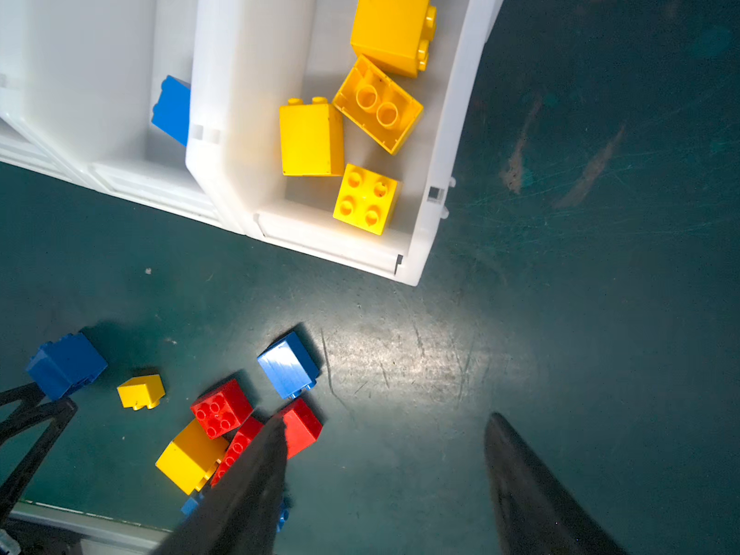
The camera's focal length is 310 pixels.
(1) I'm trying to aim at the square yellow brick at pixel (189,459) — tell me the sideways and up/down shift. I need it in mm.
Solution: left 155 mm; down 159 mm
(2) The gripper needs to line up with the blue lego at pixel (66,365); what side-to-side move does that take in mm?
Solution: left 267 mm
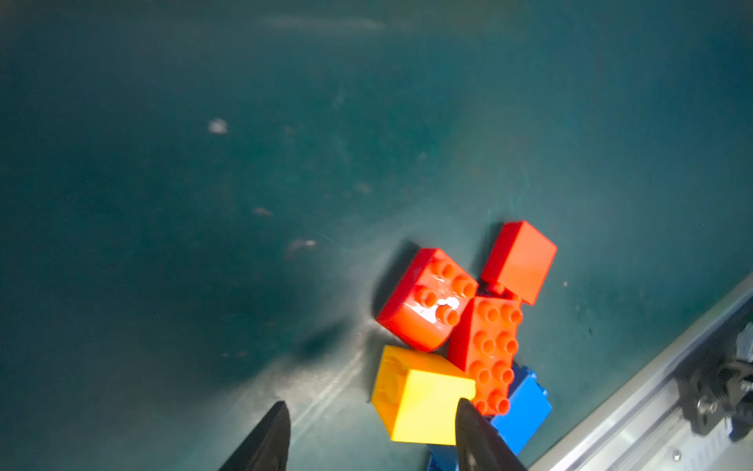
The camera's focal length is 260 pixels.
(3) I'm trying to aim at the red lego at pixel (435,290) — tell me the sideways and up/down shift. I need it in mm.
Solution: right 31 mm; up 8 mm
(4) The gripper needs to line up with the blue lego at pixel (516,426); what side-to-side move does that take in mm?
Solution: right 88 mm
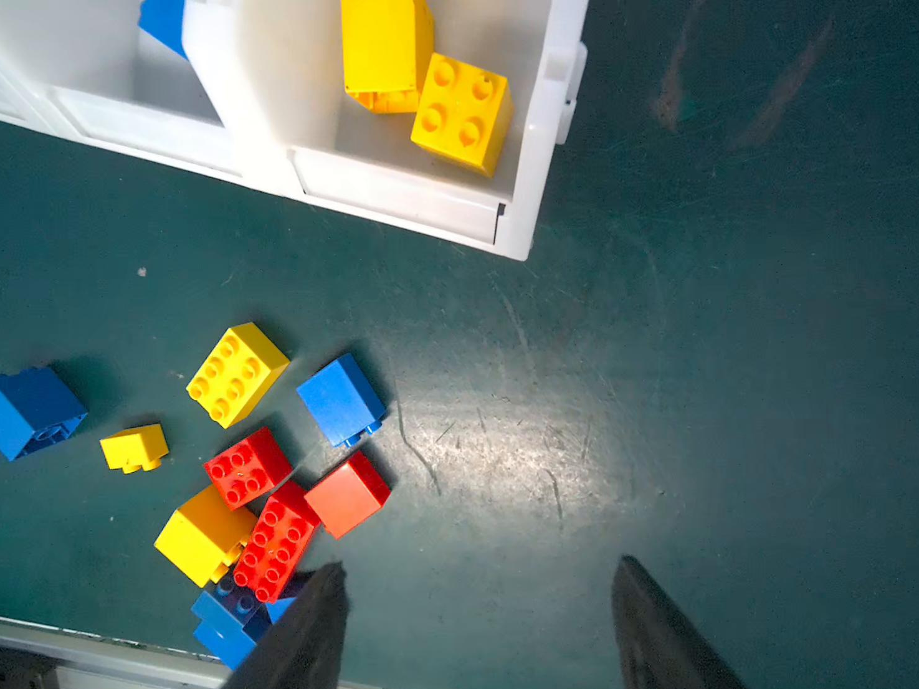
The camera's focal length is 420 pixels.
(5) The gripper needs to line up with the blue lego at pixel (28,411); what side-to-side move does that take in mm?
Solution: left 266 mm
